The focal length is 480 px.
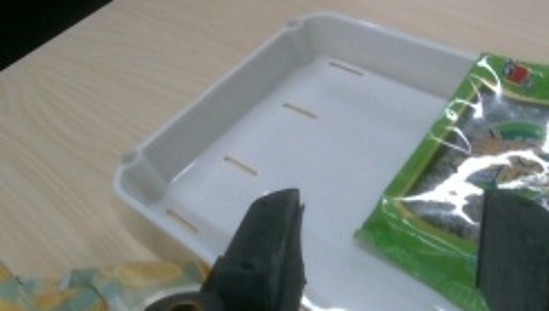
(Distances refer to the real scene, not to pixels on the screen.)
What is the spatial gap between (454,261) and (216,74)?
0.908 feet

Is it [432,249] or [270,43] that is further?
[270,43]

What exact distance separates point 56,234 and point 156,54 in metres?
0.203

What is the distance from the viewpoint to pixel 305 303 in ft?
0.852

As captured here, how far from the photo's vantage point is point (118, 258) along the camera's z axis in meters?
0.326

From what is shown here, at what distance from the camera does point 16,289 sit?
0.237 m

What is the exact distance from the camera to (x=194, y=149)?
35.9 cm

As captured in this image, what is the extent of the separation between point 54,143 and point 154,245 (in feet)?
0.544

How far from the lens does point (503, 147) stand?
24.8 centimetres

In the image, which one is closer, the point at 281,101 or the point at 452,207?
the point at 452,207

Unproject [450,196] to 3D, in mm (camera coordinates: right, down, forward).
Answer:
(94, 22, 248)

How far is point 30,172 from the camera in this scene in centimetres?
41.7

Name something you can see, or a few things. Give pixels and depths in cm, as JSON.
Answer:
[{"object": "tray", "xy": [243, 136], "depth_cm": 36.6}, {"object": "packet", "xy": [532, 165], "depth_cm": 23.5}]

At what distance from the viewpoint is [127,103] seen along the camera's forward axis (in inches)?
17.51

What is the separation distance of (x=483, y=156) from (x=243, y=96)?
7.40 inches

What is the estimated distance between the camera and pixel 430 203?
25.1cm

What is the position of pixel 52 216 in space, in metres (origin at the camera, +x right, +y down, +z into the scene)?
(-0.158, 0.045, 0.373)

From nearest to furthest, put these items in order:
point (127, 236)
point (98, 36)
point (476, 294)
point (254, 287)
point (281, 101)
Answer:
point (254, 287)
point (476, 294)
point (127, 236)
point (281, 101)
point (98, 36)
